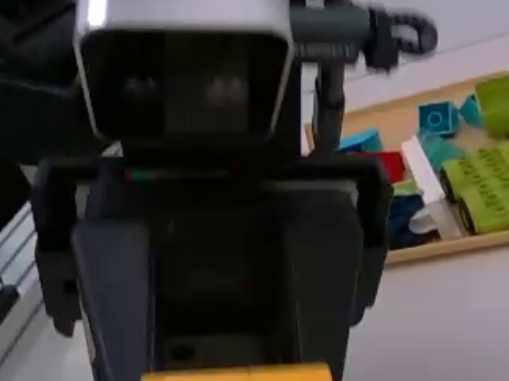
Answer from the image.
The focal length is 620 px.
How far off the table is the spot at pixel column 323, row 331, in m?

0.197 metres

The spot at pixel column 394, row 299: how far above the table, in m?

0.000 metres

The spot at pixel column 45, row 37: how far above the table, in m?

0.264 metres

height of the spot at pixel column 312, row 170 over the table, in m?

0.211 metres

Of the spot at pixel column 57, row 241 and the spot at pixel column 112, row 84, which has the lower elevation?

the spot at pixel column 57, row 241

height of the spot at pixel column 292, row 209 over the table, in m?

0.213 metres

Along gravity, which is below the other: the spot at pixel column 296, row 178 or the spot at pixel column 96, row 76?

the spot at pixel column 296, row 178

